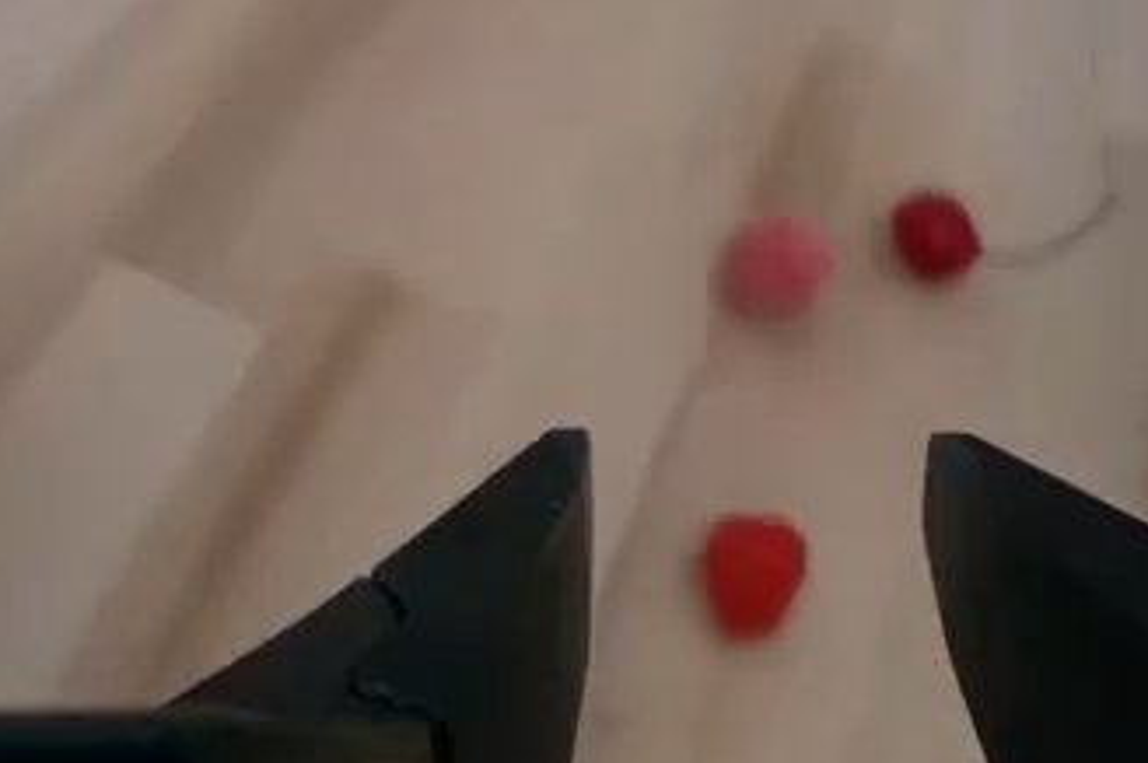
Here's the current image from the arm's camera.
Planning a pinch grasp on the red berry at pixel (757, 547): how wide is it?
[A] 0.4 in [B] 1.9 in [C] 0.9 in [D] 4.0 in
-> [C]
